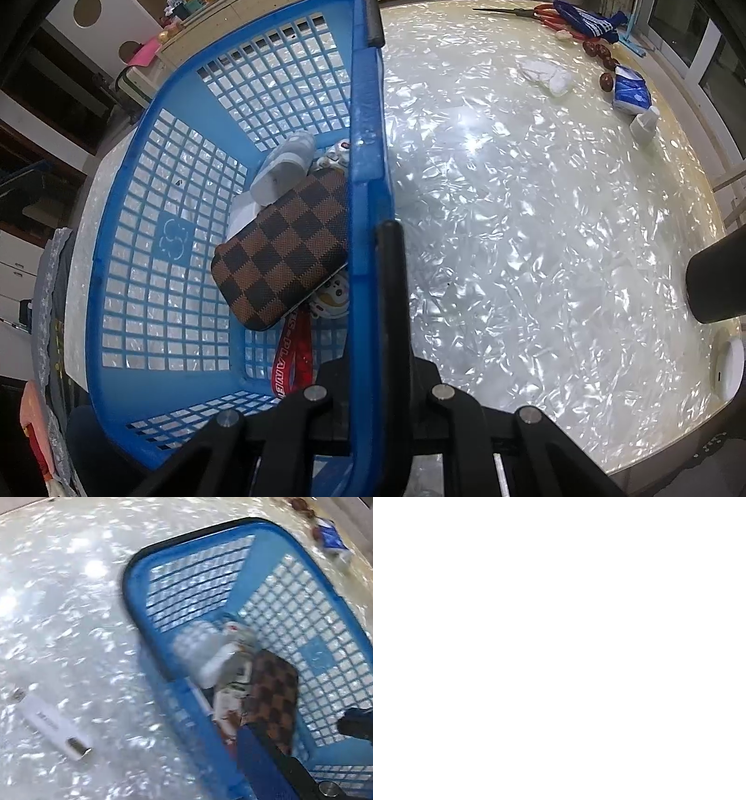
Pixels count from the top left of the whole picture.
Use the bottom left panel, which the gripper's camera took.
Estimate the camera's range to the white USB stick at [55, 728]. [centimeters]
26.3 centimeters

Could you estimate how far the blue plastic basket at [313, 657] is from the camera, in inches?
11.9 inches

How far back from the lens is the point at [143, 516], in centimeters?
41.4 centimeters

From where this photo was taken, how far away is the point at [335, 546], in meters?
0.477 meters

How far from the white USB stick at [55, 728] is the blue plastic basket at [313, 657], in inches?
10.7 inches

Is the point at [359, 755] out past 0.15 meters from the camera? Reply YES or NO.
YES

